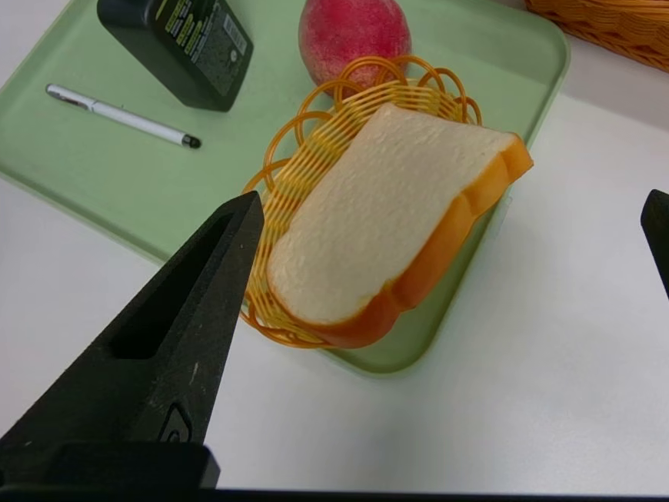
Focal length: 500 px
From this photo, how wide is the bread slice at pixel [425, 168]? 0.128 m
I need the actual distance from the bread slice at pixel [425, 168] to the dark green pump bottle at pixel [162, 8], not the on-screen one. 0.174 m
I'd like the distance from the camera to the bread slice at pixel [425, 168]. 0.252 m
